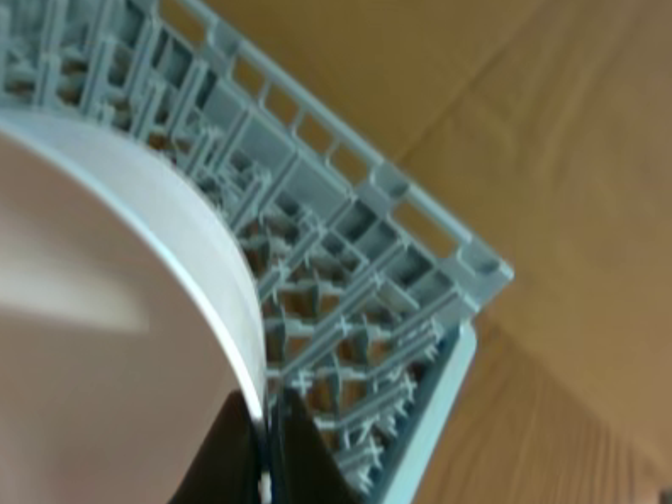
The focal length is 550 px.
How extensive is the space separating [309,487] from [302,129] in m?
0.450

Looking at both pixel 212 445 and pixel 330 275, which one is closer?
pixel 212 445

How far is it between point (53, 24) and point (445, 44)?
0.327 meters

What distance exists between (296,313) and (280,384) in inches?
2.53

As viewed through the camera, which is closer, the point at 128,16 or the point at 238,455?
the point at 238,455

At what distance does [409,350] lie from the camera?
0.463 metres

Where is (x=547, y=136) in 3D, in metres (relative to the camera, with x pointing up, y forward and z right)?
(0.096, 0.483, 0.172)

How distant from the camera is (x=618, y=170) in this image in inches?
18.63

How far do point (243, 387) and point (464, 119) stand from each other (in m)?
0.462

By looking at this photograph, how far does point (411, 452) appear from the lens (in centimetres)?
39.8

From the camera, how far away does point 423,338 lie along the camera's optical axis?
0.471m

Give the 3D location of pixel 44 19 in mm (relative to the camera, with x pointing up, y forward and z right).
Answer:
(192, 415, -238)

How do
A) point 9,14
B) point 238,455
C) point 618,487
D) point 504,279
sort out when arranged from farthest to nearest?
1. point 618,487
2. point 504,279
3. point 9,14
4. point 238,455

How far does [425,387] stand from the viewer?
1.483 feet

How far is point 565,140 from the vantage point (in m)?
0.479

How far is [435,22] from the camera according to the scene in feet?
1.559

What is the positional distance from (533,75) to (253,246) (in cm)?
26.4

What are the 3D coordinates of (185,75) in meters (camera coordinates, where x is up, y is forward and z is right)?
(0.161, 0.482, -0.137)

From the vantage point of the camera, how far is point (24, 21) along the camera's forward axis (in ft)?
1.297

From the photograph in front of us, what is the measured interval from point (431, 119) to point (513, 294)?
190 millimetres

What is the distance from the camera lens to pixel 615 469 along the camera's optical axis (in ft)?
1.842

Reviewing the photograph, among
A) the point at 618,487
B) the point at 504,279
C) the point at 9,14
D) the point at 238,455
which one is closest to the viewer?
the point at 238,455

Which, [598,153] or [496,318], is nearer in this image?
[598,153]
